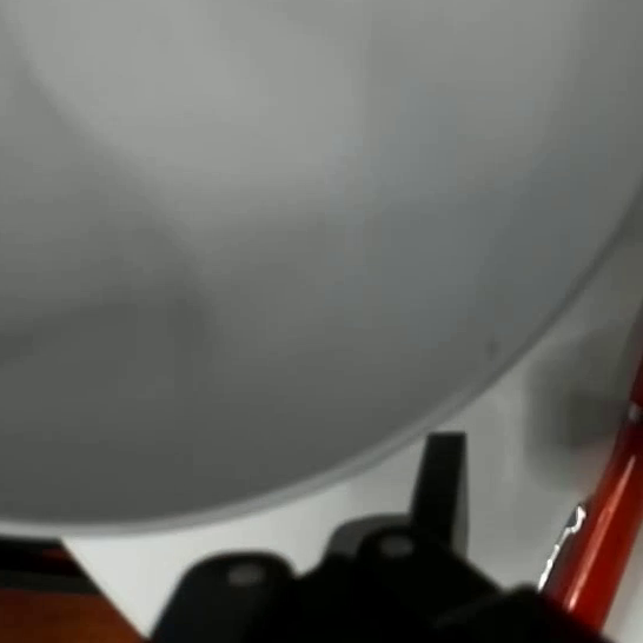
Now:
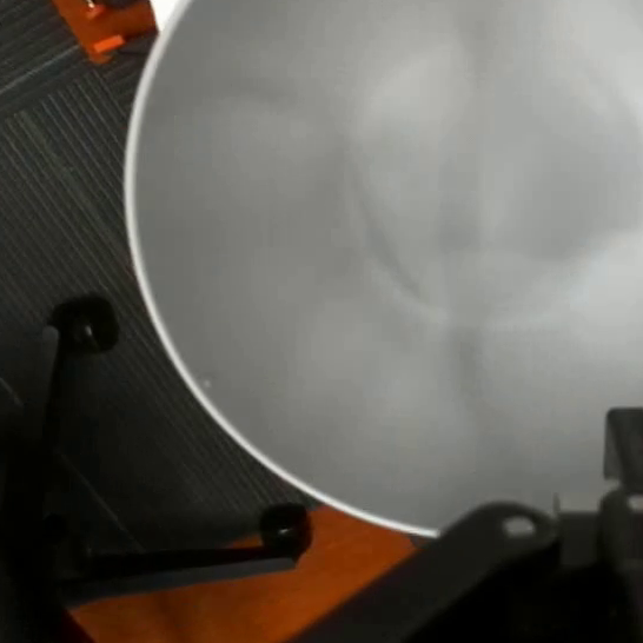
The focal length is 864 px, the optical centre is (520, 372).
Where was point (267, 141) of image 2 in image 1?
out of view
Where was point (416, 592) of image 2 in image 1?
on the gripper
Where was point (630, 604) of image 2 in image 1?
on the gripper
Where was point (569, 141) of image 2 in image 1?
out of view
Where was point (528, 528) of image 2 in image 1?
on the gripper
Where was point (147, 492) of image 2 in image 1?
out of view
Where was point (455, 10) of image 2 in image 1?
out of view
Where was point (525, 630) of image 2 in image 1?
on the gripper
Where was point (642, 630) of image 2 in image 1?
on the gripper
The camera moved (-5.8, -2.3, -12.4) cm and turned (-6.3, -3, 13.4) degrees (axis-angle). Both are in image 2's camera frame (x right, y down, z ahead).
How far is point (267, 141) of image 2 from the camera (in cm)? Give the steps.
Same point in image 1: out of view, so can't triangulate
Depth ~ 23.2 cm
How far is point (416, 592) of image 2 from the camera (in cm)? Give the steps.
Same point in image 1: it moves with the camera, so can't triangulate
Depth ~ 10.6 cm
